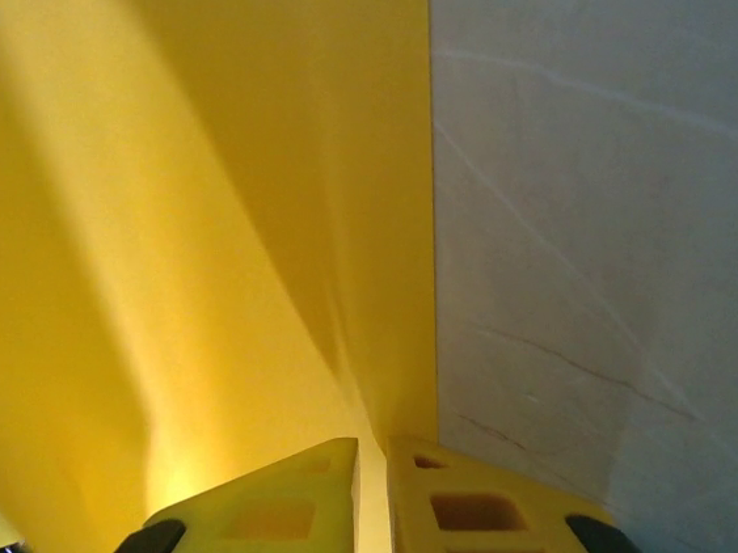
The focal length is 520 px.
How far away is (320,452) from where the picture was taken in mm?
84

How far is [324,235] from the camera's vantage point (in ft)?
0.26

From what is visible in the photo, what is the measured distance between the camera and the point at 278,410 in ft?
0.36

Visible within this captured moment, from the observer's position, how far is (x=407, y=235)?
0.07m

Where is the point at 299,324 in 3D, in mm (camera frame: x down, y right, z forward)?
(9, -13, 93)

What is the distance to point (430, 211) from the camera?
0.07 meters

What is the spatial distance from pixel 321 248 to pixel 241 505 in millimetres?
39

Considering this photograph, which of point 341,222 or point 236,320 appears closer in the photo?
point 341,222

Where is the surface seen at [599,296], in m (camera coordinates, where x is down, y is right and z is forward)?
(0.002, 0.024, 0.054)

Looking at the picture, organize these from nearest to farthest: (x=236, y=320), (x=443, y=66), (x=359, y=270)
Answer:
1. (x=443, y=66)
2. (x=359, y=270)
3. (x=236, y=320)

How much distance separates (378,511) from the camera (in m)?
0.10

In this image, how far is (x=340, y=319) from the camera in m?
0.09

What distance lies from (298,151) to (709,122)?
0.170 feet

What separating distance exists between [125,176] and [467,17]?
0.08 m

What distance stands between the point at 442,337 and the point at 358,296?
0.01 m

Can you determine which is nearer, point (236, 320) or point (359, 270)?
point (359, 270)

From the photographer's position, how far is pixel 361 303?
0.08m

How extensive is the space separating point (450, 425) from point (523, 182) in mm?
41

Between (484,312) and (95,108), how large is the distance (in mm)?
89

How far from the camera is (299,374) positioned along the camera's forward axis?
0.326 feet

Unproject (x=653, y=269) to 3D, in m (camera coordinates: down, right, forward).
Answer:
(-0.001, 0.027, 0.049)

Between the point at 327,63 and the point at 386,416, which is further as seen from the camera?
the point at 386,416

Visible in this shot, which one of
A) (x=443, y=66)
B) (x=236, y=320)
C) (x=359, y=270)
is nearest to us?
(x=443, y=66)
